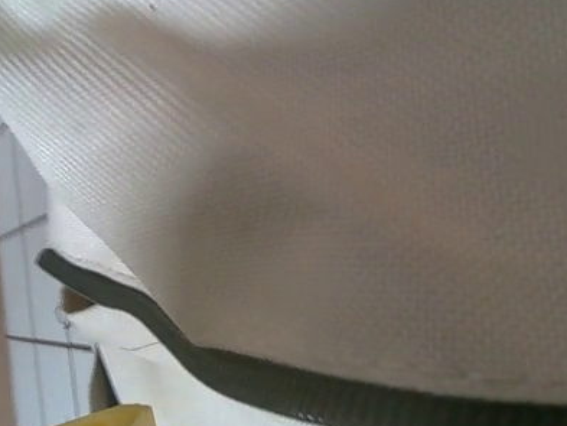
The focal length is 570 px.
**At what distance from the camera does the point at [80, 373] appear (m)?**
Approximately 0.409 m.

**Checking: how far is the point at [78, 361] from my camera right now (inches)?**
Looks like 16.1 in.

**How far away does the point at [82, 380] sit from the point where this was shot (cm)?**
Maybe 40.7 cm.

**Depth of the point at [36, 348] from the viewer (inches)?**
I'd estimate 19.7 in.

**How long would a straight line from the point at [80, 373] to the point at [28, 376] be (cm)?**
Close to 15.6 cm.

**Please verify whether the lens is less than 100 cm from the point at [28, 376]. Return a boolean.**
True

